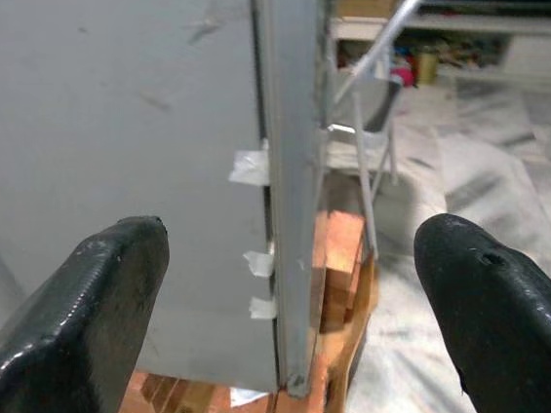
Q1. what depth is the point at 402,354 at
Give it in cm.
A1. Approximately 94.6 cm

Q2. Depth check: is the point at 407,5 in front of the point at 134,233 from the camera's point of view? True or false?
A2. False

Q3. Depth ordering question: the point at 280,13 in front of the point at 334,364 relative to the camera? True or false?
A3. True

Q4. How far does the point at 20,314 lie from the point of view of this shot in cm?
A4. Approximately 6.0 cm

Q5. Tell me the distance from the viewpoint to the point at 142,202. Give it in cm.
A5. Approximately 41.2 cm

